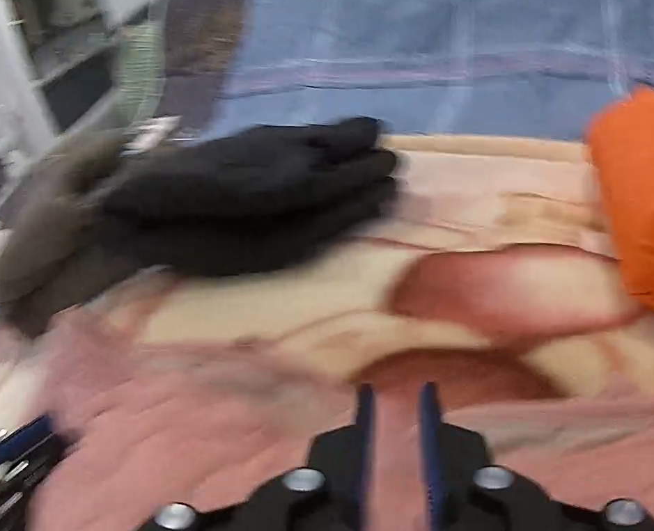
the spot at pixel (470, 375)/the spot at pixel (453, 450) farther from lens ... the spot at pixel (470, 375)
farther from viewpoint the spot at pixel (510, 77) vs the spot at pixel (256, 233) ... the spot at pixel (510, 77)
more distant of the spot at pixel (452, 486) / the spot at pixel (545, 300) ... the spot at pixel (545, 300)
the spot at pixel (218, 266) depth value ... 14.9 inches
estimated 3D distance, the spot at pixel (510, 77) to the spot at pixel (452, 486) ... 32.1 inches
